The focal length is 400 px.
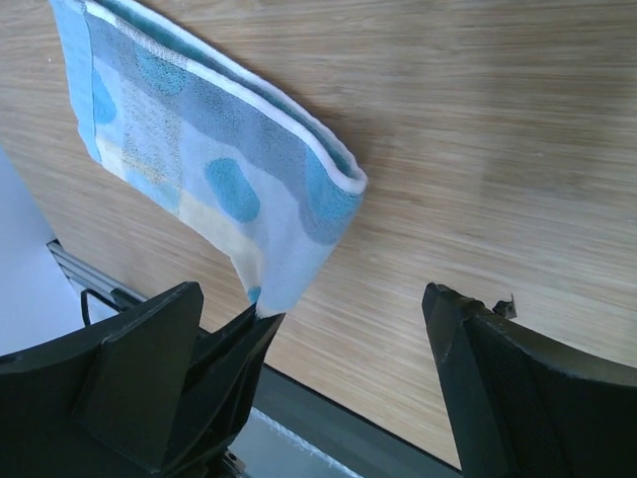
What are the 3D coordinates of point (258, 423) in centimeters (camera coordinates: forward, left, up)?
(53.0, 8.0, -24.8)

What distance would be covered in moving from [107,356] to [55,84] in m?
0.37

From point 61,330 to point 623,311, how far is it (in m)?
0.87

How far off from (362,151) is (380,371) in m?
0.18

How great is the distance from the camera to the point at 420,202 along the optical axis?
0.642 feet

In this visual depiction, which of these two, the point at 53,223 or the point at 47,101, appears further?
the point at 53,223

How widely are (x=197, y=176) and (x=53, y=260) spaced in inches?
23.64

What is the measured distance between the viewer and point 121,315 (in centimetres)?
10.2

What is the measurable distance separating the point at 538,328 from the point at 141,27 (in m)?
0.28

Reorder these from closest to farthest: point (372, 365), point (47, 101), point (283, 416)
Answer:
point (372, 365), point (47, 101), point (283, 416)

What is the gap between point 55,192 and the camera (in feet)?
1.70

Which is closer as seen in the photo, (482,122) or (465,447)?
(465,447)

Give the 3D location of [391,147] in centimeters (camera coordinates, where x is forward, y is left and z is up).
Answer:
(18.9, -3.5, 4.4)

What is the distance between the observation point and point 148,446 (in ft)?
0.34

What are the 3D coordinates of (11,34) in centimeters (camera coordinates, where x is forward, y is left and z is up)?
(35.1, 27.4, 18.2)

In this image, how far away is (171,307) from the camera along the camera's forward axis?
11.8 cm

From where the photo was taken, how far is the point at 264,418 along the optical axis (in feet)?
1.65

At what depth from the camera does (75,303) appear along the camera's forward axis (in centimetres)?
76.6

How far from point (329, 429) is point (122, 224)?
0.32 metres

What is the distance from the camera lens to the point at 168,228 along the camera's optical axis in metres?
0.38

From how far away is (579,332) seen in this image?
0.602 ft

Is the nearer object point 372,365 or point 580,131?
point 580,131

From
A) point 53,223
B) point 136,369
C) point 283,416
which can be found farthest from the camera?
point 53,223
